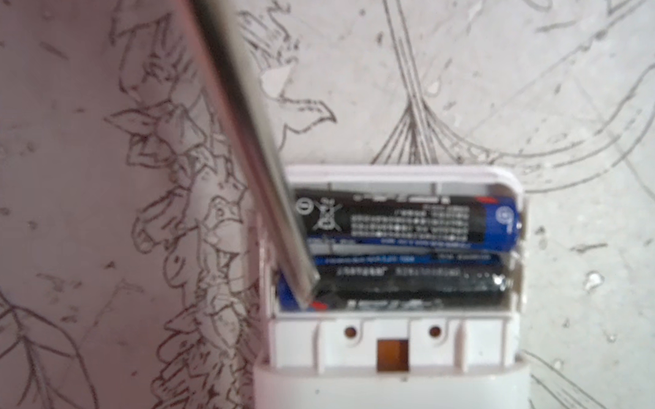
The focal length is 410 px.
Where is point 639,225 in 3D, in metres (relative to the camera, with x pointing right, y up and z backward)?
(0.067, -0.004, -0.080)

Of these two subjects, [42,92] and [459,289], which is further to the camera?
[42,92]

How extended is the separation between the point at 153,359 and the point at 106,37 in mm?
65

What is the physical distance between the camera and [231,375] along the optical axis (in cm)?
9.7

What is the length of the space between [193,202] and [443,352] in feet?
0.197

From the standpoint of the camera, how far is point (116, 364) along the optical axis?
0.101 meters

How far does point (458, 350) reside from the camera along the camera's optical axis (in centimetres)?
7.4

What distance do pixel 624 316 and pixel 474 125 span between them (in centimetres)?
5.3

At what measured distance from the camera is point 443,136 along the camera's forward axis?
0.085 meters

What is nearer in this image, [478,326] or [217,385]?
[478,326]

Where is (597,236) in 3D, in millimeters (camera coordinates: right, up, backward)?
(58, -6, -81)

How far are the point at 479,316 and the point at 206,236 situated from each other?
2.34 inches

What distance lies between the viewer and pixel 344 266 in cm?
7.7

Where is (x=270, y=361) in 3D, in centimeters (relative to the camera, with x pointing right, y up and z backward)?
(-1.0, -2.8, -8.0)

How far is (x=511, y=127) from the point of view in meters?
0.083

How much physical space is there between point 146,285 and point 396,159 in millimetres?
61

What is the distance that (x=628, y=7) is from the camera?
0.252ft

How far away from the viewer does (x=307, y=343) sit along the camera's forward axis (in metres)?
0.078

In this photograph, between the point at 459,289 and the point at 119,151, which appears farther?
the point at 119,151

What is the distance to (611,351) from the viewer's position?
8.3 cm
